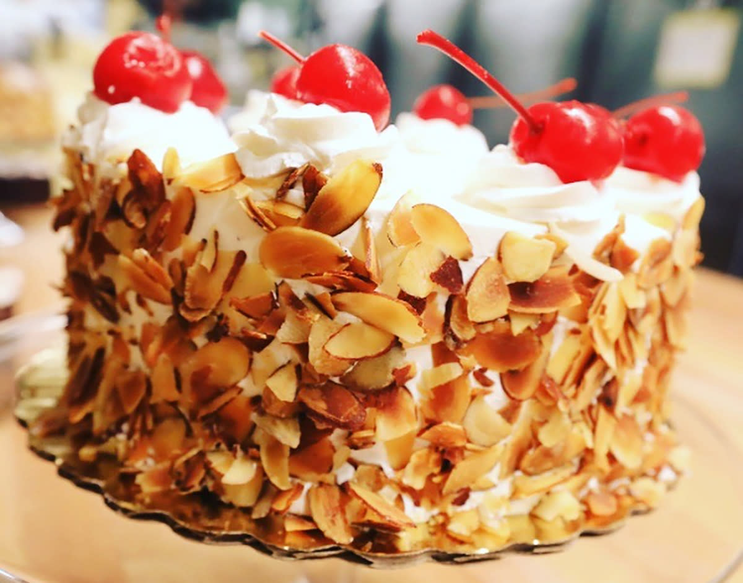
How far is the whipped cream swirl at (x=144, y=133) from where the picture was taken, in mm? 281 mm.
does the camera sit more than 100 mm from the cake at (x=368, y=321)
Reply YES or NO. YES
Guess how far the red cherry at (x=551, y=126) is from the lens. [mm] Around 268 mm.
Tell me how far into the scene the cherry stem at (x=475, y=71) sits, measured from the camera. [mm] Roughly 260 mm from the viewpoint.
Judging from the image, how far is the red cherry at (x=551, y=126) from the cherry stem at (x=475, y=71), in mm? Somewhere around 23 mm.
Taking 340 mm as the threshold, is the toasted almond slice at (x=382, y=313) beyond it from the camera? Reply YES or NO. NO
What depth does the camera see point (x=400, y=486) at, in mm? Roughly 268 mm from the viewpoint.
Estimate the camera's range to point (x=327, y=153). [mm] Somewhere near 251 mm.
